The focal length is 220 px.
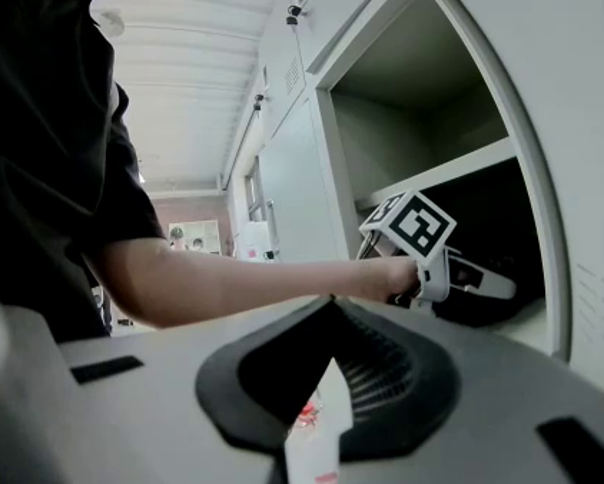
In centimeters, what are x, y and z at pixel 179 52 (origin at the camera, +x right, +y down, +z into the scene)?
(-125.4, -165.8, 146.2)

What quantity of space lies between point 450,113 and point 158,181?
547.9 centimetres

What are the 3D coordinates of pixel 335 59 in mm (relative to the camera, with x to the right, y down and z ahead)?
(41, -273, 251)

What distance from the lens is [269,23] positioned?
0.49 meters

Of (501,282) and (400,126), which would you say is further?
(400,126)

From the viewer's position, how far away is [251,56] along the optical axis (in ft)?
5.52

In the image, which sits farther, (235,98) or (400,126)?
(235,98)

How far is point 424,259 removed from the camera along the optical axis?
0.20m

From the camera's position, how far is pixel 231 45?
4.920 feet

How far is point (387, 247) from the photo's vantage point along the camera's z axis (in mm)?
236

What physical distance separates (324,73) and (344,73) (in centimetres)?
3.6

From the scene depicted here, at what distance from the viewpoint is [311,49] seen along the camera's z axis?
29.2cm

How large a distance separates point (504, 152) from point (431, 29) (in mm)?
216

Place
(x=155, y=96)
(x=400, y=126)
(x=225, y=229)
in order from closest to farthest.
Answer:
(x=400, y=126)
(x=155, y=96)
(x=225, y=229)

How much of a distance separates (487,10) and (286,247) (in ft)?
1.63

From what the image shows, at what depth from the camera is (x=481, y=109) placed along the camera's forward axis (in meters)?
0.34

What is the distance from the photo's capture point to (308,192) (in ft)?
1.28

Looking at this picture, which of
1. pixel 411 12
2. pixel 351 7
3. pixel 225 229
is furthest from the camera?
pixel 225 229

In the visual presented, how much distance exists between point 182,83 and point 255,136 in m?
1.17

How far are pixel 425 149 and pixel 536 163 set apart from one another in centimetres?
47.0

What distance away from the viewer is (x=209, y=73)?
1.83 metres

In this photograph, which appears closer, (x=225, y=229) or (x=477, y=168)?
(x=477, y=168)

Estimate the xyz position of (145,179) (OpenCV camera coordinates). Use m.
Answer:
(-3.476, -1.176, 4.249)
